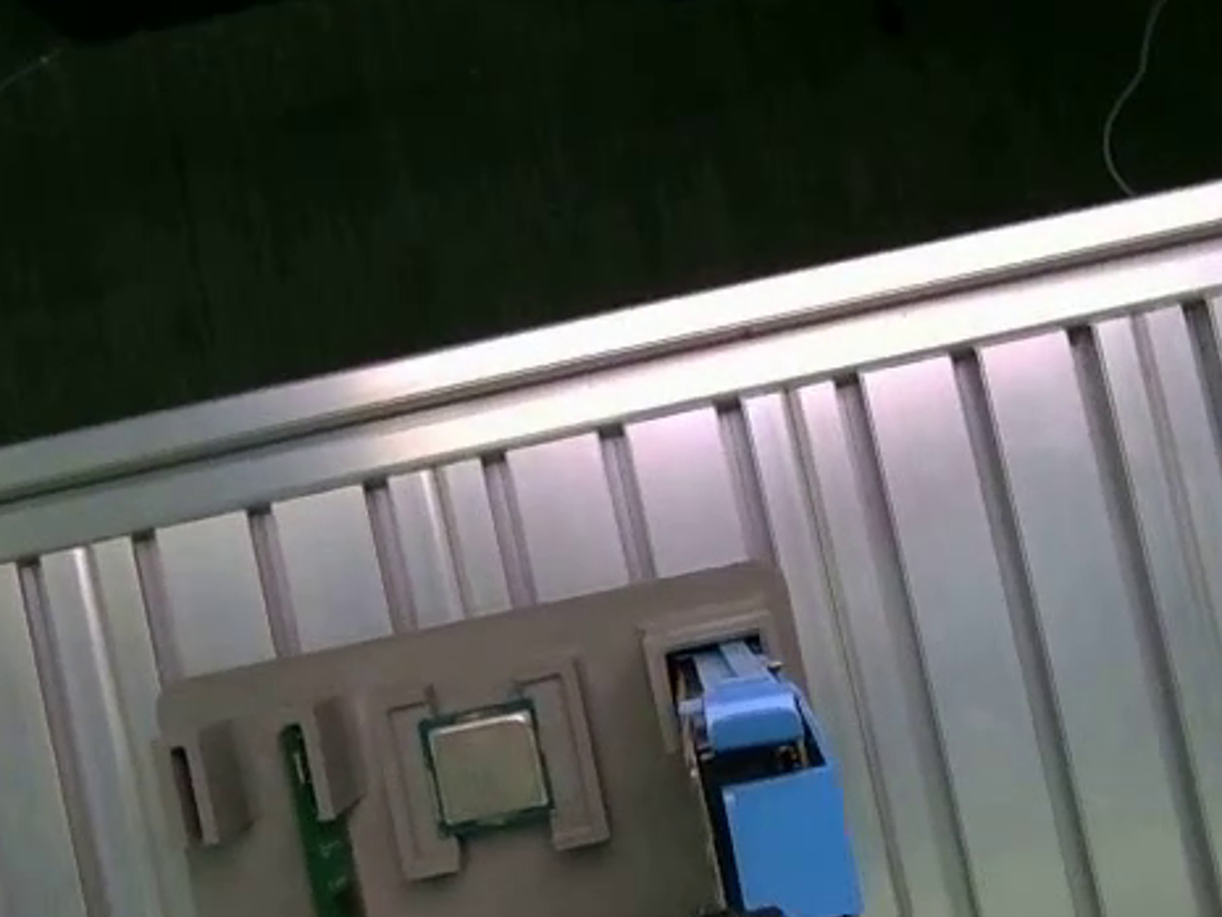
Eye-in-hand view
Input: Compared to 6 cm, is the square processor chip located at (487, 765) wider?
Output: No.
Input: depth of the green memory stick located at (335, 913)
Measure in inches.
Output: Roughly 12.3 in.
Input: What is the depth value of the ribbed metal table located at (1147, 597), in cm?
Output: Roughly 34.1 cm.
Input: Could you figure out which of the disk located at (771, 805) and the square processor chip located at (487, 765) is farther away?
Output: The square processor chip.
